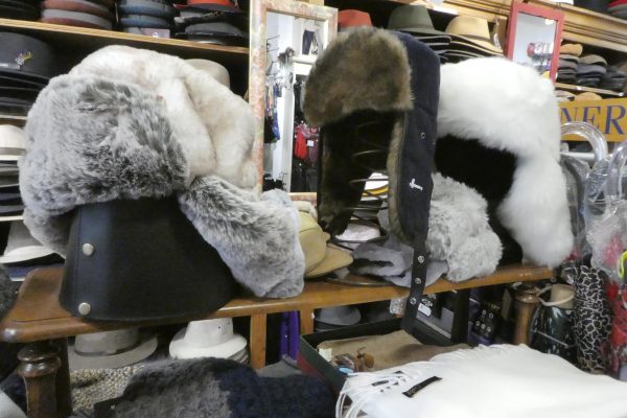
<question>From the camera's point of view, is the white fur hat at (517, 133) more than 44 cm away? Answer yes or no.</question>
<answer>yes</answer>
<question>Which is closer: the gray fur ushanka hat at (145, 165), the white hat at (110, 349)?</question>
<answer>the gray fur ushanka hat</answer>
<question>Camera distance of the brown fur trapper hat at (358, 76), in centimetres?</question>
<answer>70.1 cm</answer>
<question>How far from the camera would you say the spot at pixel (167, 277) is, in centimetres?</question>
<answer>56.1 cm</answer>
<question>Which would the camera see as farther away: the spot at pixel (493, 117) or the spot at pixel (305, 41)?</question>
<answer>the spot at pixel (305, 41)</answer>
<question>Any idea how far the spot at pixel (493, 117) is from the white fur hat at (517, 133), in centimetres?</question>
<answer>4.6 cm</answer>
